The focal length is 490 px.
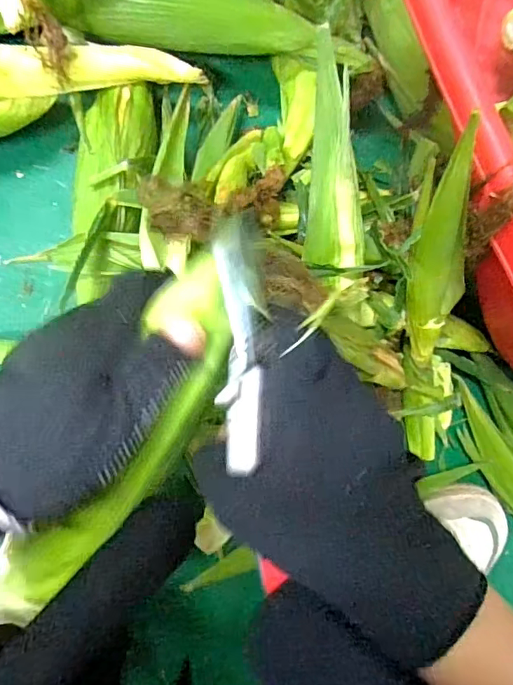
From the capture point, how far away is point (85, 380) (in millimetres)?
204

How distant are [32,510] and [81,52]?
1.204ft

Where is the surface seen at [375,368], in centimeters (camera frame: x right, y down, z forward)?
(9.5, 2.1, 39.5)

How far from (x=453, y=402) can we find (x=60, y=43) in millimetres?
472

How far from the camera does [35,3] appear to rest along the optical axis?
35.1cm

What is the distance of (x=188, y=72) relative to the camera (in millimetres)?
422

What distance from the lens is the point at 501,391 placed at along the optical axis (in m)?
0.49

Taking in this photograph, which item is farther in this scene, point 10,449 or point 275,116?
point 275,116

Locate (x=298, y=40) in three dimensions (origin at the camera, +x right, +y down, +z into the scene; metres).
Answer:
(0.034, -0.248, 0.404)

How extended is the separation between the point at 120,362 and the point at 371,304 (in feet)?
0.93

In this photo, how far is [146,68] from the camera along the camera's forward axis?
41.5cm

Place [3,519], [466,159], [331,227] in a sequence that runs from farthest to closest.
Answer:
[331,227] → [466,159] → [3,519]

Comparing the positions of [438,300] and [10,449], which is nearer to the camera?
[10,449]

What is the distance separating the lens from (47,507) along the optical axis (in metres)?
0.20

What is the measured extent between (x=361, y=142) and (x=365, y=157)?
0.052 ft

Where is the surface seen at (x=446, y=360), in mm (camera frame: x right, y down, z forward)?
(192, 18, 495)

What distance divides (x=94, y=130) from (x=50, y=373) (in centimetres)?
28.7

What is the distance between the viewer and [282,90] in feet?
1.52

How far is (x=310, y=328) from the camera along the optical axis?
0.22 metres

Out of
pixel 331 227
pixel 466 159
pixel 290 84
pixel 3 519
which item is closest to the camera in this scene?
pixel 3 519

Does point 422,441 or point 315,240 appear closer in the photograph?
point 315,240

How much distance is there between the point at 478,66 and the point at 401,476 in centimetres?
33.7

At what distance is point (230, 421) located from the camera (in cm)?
22.2
